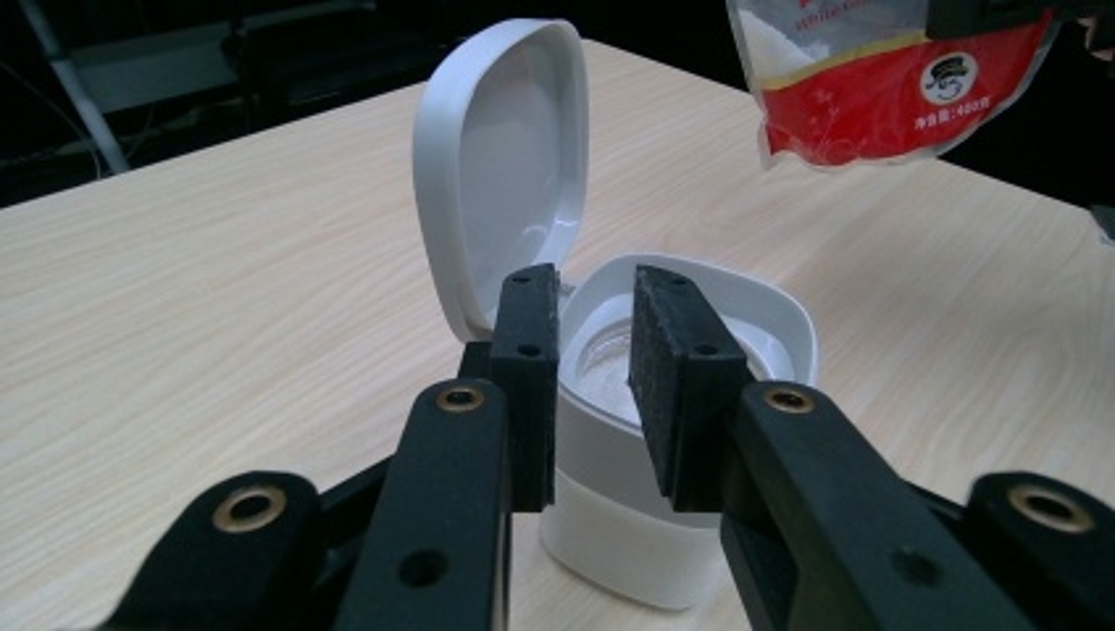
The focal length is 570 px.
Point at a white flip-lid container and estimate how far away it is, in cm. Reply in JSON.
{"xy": [500, 124], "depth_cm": 14.8}
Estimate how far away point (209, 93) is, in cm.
167.5
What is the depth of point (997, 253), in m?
0.373
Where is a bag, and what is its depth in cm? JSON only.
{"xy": [871, 95], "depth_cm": 26.1}
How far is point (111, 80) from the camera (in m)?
1.297
